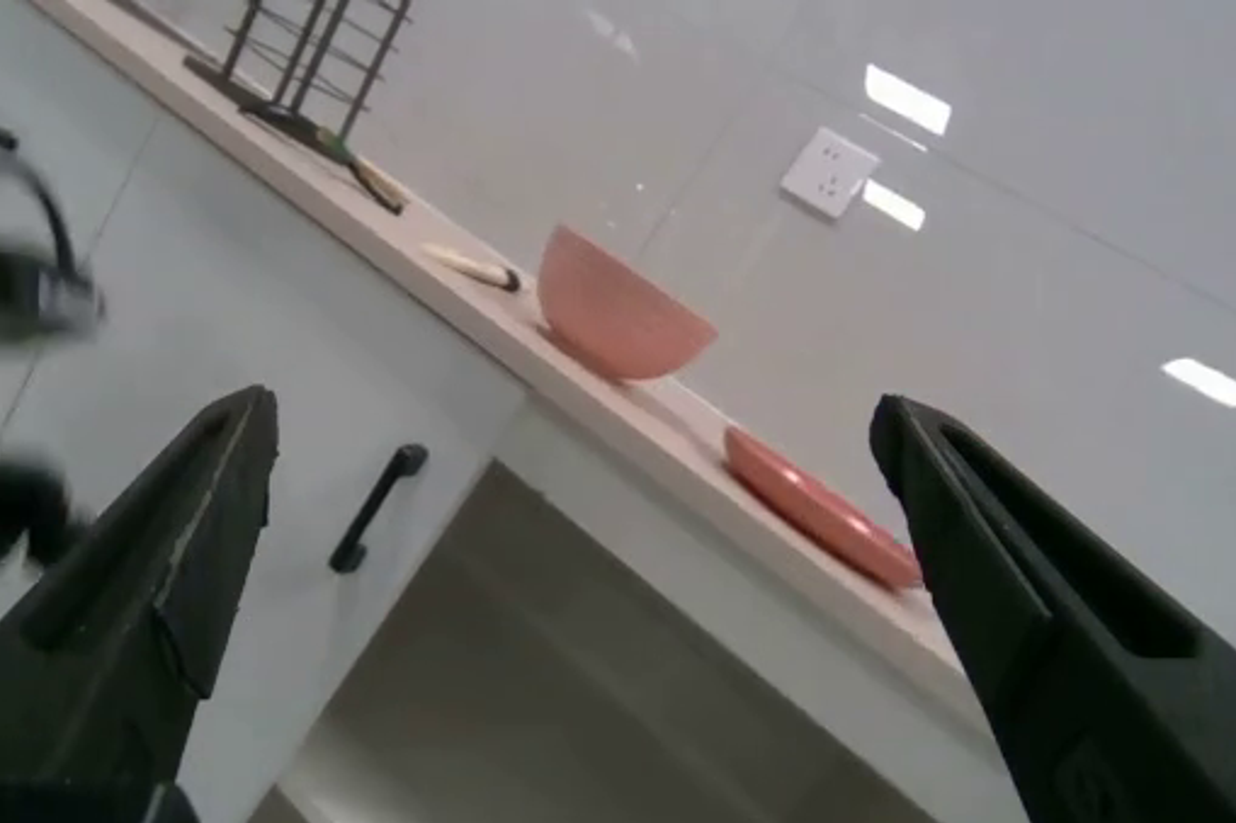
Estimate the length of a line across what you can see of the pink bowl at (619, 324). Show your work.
Real size ≈ 11.9 cm
Opposite edges: (541, 270), (678, 366)
Apparent size = √((678 − 541)² + (366 − 270)²) = 167 px
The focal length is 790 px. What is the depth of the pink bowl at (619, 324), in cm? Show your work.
Distance = focal length × real size / apparent size = 790 × 11.9 / 167 = 56.3 cm
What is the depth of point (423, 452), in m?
0.515
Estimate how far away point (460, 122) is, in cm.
116.5
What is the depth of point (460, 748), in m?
0.755
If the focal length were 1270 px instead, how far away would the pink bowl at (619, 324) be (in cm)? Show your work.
Distance = focal length × real size / apparent size = 1270 × 11.9 / 167 = 90.5 cm
